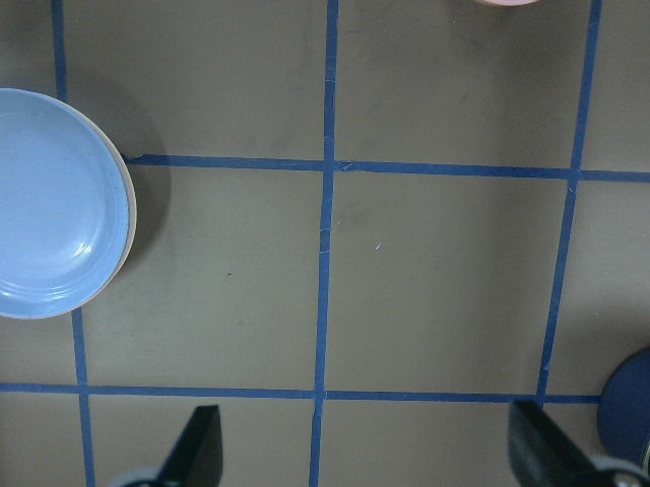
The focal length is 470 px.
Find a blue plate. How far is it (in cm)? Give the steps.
Location: (51, 203)
Endpoints: (68, 106), (68, 311)
Span in the image = 311 - 106 = 205 px
Real span ≈ 18.2 cm
Depth = focal length * real span / span in the image = 470 * 18.2 / 205 = 41.7 cm
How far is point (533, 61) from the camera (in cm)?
43.2
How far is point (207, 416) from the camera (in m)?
0.135
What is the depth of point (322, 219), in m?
0.458
